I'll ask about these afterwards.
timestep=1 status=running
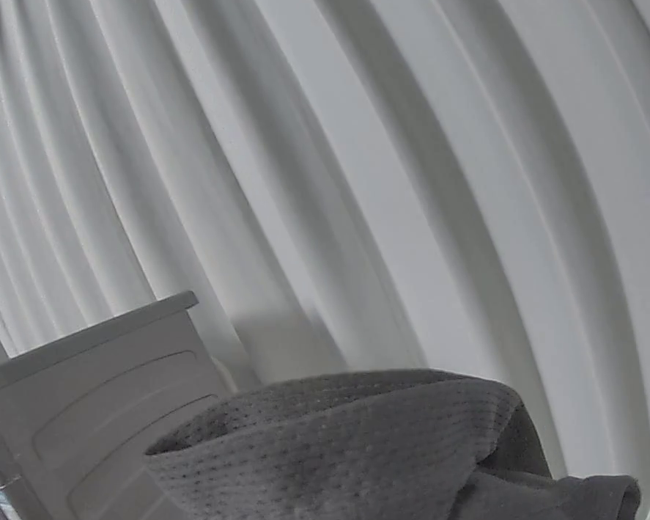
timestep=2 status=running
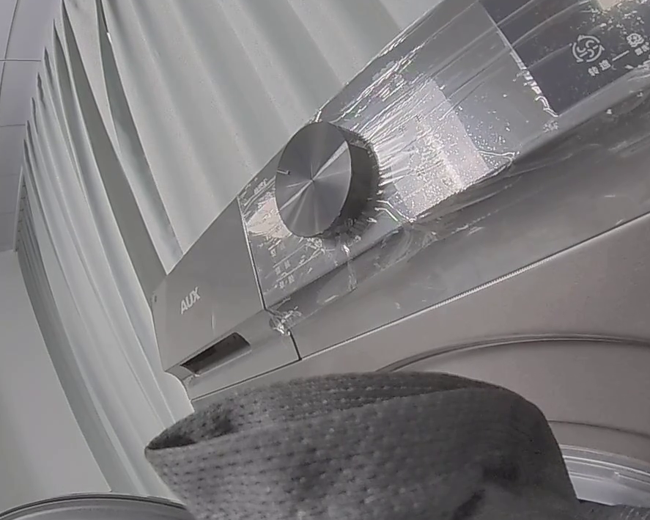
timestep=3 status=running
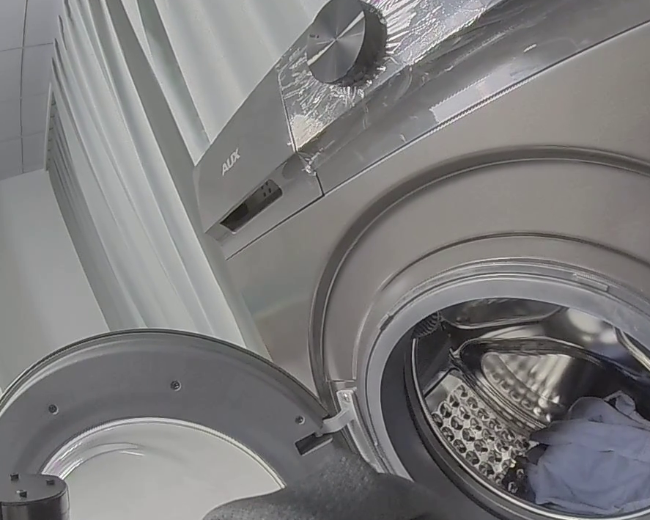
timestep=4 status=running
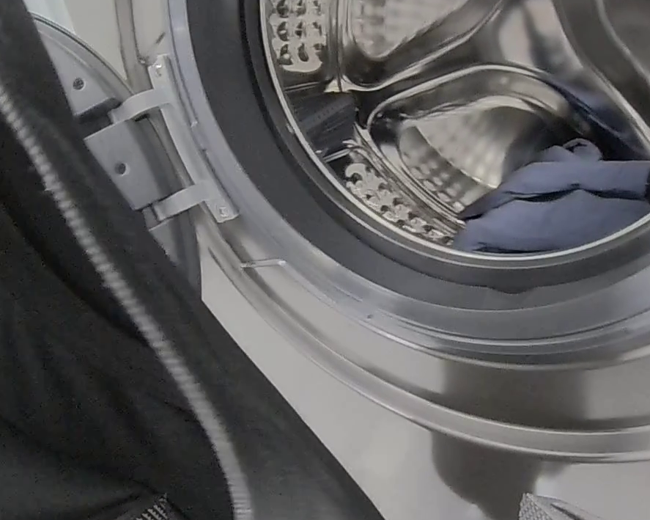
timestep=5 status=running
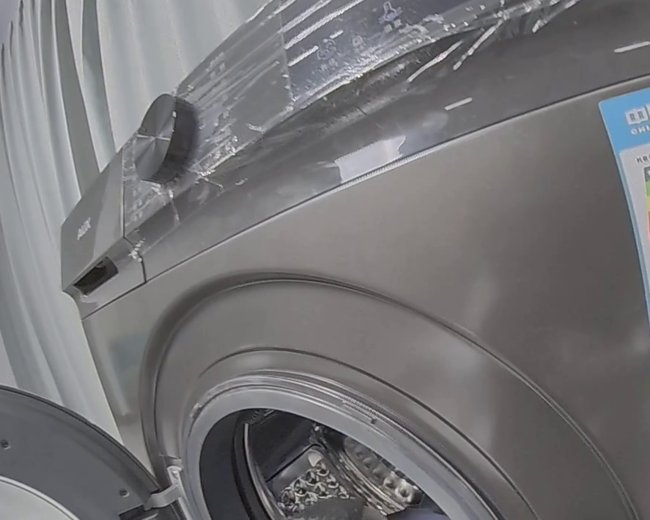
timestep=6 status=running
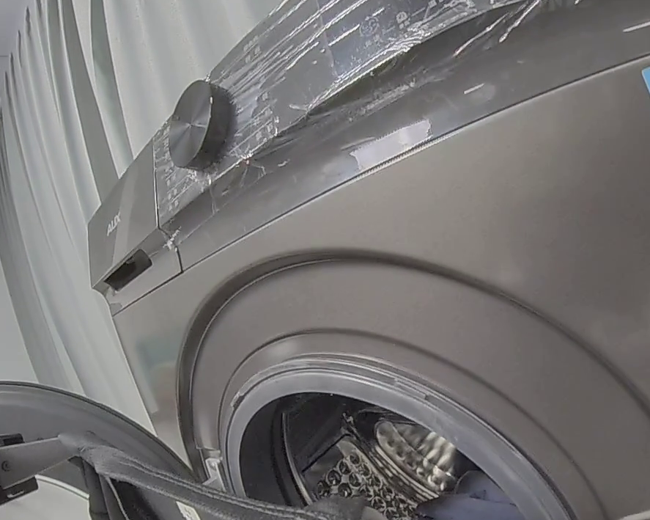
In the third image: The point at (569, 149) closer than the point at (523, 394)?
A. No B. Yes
B.
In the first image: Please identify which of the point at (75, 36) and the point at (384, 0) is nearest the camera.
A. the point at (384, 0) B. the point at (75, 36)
A.
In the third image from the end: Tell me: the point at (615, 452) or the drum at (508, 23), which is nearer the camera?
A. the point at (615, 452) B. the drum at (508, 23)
A.
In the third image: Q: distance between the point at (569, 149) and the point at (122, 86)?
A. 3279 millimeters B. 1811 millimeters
B.
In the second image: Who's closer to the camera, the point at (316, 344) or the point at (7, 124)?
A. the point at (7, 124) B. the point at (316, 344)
B.
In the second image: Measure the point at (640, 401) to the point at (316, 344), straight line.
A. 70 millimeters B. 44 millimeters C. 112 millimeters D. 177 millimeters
D.
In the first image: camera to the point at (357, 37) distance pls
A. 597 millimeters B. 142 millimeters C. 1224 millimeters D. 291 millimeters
A.
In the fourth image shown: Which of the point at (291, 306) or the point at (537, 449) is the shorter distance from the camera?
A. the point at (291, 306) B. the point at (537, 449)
B.
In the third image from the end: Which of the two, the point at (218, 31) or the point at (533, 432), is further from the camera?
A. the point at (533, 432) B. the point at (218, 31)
B.
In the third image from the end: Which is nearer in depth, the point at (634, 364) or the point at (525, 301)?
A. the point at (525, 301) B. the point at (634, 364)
B.
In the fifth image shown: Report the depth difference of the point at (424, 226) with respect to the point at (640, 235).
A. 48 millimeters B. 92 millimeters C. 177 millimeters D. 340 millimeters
A.
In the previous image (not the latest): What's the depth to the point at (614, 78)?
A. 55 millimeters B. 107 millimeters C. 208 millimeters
B.
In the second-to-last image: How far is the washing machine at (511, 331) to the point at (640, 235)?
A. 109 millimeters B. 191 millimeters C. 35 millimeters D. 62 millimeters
D.
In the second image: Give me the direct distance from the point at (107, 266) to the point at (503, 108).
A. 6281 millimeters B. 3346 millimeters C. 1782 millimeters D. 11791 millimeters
C.
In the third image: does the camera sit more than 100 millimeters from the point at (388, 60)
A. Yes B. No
A.
